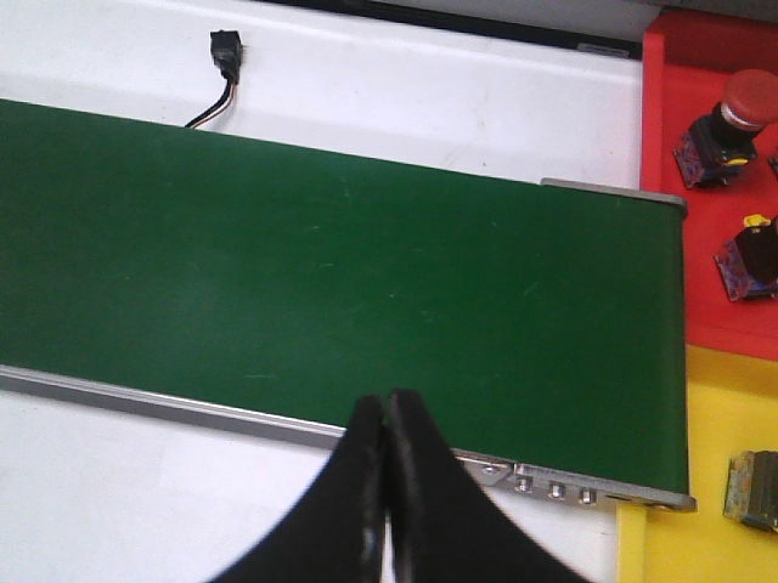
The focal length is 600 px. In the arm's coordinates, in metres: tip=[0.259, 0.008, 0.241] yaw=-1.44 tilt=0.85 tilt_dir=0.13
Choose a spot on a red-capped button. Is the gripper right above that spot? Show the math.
Red-capped button: pixel (751, 88)
Going straight down, the gripper lands at: (401, 528)
Gap right in the picture ≈ 0.204 m
Gap up in the picture ≈ 0.226 m
Picture right, in the arm's axes = (cos(yaw), sin(yaw)) = (cos(-1.44), sin(-1.44)) = (0.130, -0.991)
Picture up, in the arm's axes = (-sin(yaw), cos(yaw)) = (0.991, 0.130)
Move = gap right × picture right + gap up × picture up = 0.204 × (0.130, -0.991) + 0.226 × (0.991, 0.130) = (0.250, -0.173) m
New position = tip + move = (0.259, 0.008) + (0.250, -0.173) = (0.509, -0.165) m
Length of the move = √(0.250² + (-0.173)²) = 0.304 m
Lined up (within 0.02 m)? 0.304 ≥ 0.02, so no
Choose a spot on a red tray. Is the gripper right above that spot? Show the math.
Red tray: pixel (693, 49)
Going straight down, the gripper lands at: (401, 528)
Gap right in the picture ≈ 0.219 m
Gap up in the picture ≈ 0.320 m
Picture right, in the arm's axes = (cos(yaw), sin(yaw)) = (cos(-1.44), sin(-1.44)) = (0.130, -0.991)
Picture up, in the arm's axes = (-sin(yaw), cos(yaw)) = (0.991, 0.130)
Move = gap right × picture right + gap up × picture up = 0.219 × (0.130, -0.991) + 0.320 × (0.991, 0.130) = (0.346, -0.175) m
New position = tip + move = (0.259, 0.008) + (0.346, -0.175) = (0.605, -0.167) m
Length of the move = √(0.346² + (-0.175)²) = 0.388 m
Lined up (within 0.02 m)? 0.388 ≥ 0.02, so no
